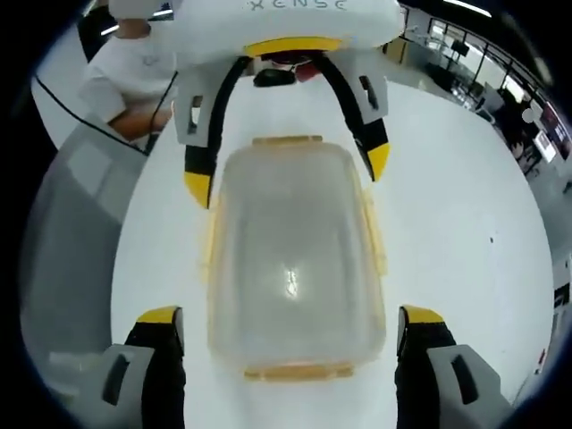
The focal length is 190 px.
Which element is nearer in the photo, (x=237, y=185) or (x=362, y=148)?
(x=362, y=148)

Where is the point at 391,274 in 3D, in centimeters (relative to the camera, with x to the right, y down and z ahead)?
(10.6, 5.6, 17.2)

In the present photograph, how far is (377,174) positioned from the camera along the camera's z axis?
0.483 feet

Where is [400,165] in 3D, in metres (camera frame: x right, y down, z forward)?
(0.164, -0.081, 0.236)

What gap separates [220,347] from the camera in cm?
15.6

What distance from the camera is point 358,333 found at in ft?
0.53

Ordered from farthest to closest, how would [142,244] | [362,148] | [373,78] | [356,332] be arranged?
1. [142,244]
2. [356,332]
3. [362,148]
4. [373,78]

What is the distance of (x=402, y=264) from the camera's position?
0.17m

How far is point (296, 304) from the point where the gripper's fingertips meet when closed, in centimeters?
5.9

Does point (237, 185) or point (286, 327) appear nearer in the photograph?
point (286, 327)

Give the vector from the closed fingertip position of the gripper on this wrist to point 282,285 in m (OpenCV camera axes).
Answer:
(-0.018, 0.011, 0.059)

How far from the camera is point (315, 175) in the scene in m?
0.22

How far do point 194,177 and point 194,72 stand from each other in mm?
83

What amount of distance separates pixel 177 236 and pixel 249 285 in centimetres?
10.6

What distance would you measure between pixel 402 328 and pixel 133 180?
0.41 metres

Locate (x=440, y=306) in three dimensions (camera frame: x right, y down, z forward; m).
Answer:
(0.172, 0.097, 0.149)

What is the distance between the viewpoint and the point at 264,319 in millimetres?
173

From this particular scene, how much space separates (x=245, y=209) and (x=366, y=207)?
0.14 meters

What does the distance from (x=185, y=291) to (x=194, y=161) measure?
13.5 cm

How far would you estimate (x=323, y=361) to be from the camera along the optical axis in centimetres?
14.1

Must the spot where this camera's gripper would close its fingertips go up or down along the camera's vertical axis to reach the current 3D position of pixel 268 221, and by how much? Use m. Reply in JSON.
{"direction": "up", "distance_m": 0.055}

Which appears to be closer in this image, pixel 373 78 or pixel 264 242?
pixel 373 78

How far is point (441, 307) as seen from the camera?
0.484ft

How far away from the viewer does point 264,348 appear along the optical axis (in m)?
0.16

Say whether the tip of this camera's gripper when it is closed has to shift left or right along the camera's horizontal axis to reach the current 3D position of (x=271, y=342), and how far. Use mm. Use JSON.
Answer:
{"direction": "left", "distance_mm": 30}

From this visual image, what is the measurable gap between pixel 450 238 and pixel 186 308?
13.03 inches

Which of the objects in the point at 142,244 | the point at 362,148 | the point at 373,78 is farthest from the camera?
the point at 142,244
